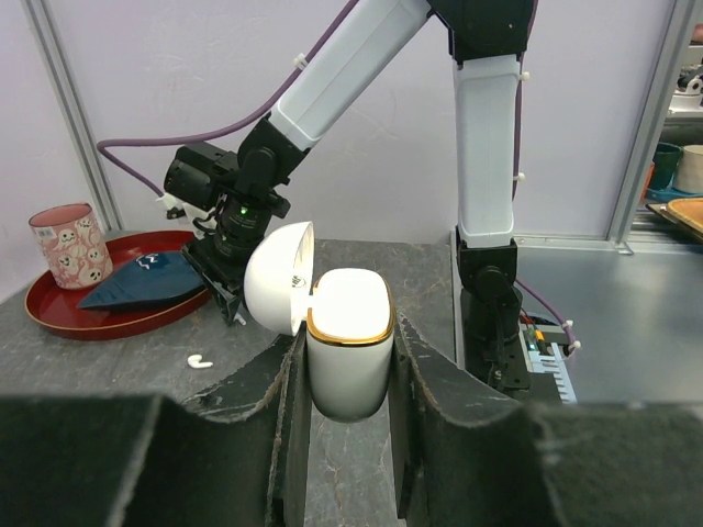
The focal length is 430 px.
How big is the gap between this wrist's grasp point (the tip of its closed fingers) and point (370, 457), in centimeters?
32.0

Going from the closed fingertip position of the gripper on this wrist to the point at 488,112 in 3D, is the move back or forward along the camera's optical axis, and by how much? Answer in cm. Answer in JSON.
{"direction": "forward", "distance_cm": 23.6}

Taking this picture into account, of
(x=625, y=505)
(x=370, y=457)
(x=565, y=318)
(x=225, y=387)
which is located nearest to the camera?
(x=625, y=505)

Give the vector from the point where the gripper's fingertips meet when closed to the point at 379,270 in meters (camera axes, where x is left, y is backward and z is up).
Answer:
(-0.038, -0.572, 0.010)

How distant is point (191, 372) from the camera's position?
0.529 m

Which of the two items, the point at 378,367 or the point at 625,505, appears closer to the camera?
the point at 625,505

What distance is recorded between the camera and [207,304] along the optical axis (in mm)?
652

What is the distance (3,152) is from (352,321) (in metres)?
0.860

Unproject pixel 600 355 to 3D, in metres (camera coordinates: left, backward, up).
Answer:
(-0.300, -0.529, -0.111)

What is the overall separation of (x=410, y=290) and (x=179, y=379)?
34.8cm

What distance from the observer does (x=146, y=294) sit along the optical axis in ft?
2.084

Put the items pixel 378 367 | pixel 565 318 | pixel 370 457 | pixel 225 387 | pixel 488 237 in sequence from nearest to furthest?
pixel 225 387 < pixel 378 367 < pixel 370 457 < pixel 488 237 < pixel 565 318

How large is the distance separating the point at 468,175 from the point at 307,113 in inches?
6.61

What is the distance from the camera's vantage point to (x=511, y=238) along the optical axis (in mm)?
465

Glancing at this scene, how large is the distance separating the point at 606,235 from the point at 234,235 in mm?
664

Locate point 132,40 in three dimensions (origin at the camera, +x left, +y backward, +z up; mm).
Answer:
(395, -745, 395)

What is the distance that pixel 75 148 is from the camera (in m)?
0.841

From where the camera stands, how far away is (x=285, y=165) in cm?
44.6

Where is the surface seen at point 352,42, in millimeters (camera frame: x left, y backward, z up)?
(5, -378, 197)

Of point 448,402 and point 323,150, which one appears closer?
point 448,402

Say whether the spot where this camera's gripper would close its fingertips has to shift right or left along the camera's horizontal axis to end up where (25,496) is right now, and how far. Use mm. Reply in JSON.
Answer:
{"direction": "left", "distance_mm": 21}

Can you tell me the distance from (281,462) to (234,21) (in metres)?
0.790

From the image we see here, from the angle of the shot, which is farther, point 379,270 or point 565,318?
point 379,270

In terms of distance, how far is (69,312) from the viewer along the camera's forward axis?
0.642 metres

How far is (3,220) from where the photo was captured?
2.341 ft

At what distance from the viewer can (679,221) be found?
77.5 centimetres

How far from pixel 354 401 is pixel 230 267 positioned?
17.45 inches
